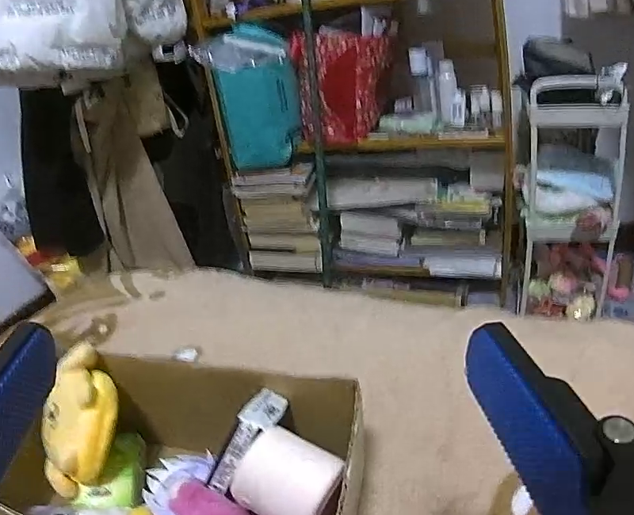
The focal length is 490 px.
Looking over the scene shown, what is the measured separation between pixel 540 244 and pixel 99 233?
1.10 meters

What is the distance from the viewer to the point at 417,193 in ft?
3.68

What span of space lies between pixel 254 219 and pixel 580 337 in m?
0.91

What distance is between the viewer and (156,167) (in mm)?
1193

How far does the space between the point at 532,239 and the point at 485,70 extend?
1.525 ft

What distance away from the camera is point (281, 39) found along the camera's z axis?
99.8 centimetres

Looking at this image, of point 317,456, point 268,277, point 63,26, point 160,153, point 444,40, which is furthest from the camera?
point 268,277

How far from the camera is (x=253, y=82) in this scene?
100.0 cm

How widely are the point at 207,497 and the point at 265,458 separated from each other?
0.183 feet

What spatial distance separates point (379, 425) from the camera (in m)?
0.40

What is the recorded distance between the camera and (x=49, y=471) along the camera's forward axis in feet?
0.96

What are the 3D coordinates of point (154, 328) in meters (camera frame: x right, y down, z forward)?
(-0.191, 0.088, 0.558)

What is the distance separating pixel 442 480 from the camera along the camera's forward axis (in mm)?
339

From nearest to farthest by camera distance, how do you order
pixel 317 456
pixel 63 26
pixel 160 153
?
pixel 317 456 → pixel 63 26 → pixel 160 153

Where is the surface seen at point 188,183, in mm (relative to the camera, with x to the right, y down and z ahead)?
(-345, -196, 1269)

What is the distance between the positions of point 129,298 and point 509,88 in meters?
0.80

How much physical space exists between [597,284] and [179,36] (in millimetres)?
1112

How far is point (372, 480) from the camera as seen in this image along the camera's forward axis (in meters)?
0.35

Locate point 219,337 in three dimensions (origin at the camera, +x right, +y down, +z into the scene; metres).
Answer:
(-0.106, 0.090, 0.535)

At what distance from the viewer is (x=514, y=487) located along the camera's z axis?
0.32m

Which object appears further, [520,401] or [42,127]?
[42,127]

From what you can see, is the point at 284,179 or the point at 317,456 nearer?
the point at 317,456

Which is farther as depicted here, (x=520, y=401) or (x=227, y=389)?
(x=227, y=389)
